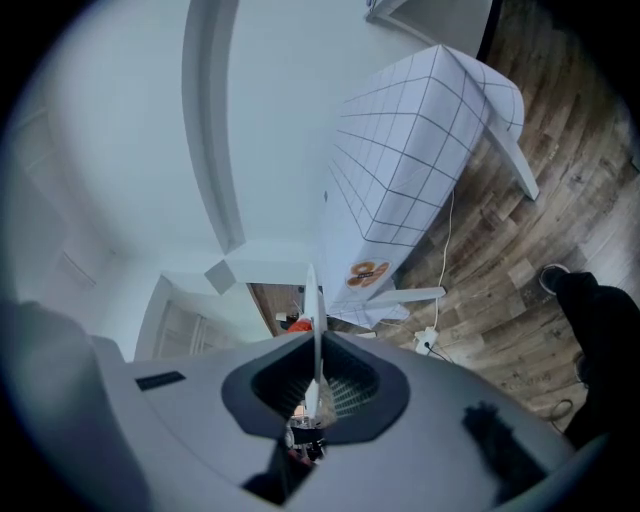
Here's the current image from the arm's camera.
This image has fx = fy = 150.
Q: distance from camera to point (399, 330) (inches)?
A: 43.4 in
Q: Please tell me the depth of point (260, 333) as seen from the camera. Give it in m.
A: 3.446 m
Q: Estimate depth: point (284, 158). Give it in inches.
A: 28.8 in
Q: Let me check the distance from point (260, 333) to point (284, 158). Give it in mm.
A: 3957 mm
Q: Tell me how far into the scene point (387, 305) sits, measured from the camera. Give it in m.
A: 0.631 m
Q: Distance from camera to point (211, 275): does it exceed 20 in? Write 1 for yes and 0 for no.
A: 1
